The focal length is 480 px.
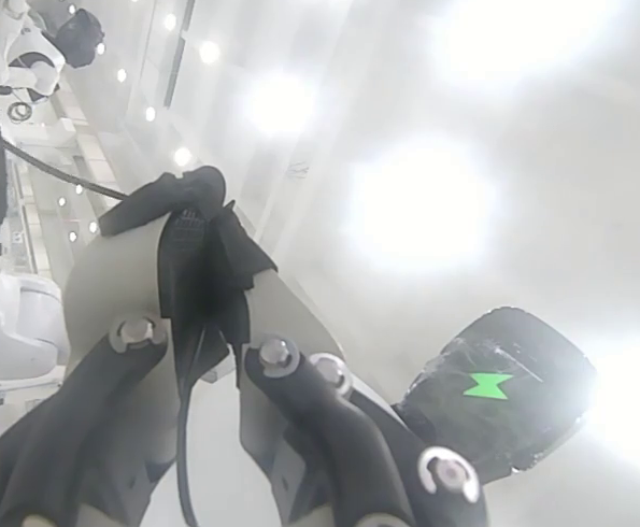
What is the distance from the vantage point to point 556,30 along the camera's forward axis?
9.768 ft

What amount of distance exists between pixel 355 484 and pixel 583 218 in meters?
3.179

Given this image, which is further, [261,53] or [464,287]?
[261,53]

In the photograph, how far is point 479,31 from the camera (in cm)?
335.8

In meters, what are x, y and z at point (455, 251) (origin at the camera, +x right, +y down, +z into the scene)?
(0.867, -0.101, 3.585)

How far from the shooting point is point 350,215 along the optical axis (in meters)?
4.407

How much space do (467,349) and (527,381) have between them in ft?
0.249

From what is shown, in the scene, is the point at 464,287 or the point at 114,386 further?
the point at 464,287

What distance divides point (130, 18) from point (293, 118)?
3.472 m

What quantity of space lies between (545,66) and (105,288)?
340.1 centimetres

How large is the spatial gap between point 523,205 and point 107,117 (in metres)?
6.004

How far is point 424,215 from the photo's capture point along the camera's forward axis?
3773 millimetres

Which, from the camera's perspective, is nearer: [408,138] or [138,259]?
[138,259]

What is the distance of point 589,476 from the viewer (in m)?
2.986

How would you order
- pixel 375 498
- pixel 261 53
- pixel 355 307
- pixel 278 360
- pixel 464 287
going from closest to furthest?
pixel 375 498 < pixel 278 360 < pixel 464 287 < pixel 355 307 < pixel 261 53

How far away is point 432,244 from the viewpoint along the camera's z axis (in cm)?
373.2

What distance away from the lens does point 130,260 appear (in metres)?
0.101

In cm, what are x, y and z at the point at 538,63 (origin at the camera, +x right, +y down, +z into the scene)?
(121.2, -117.7, 306.7)

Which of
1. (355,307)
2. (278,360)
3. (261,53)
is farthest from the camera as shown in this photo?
(261,53)

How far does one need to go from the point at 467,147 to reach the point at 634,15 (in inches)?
41.59

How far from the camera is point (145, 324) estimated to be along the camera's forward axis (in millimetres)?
89

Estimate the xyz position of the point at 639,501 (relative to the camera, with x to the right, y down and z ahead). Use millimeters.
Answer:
(1488, 1148, 2841)

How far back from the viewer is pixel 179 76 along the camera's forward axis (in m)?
6.062
